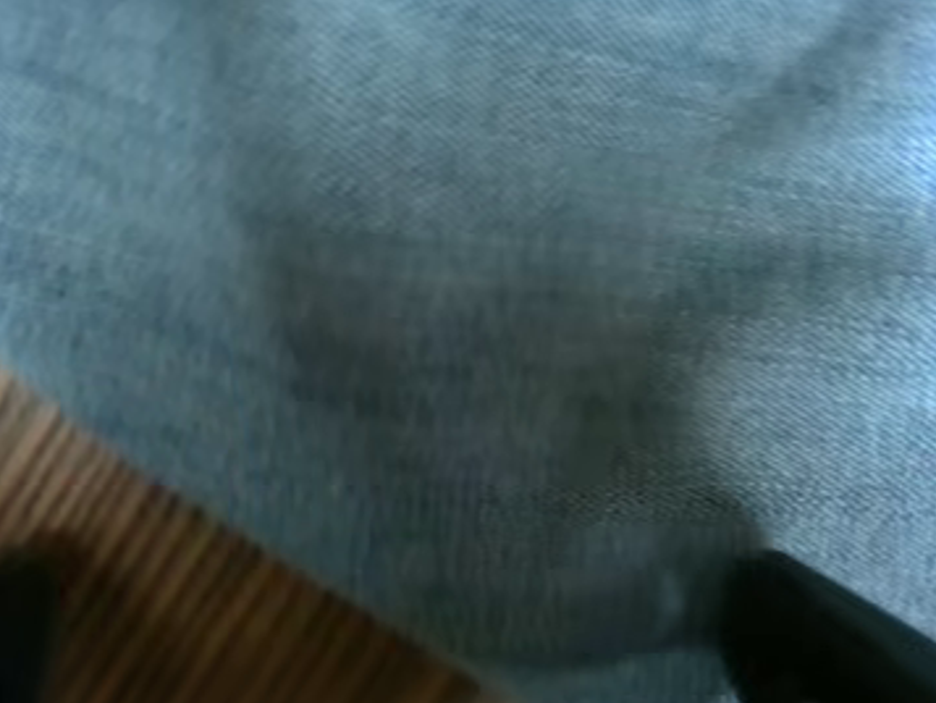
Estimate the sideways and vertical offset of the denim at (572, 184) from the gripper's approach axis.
2.1 cm to the right, 4.0 cm up

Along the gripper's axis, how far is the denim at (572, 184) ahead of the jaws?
2.2 cm

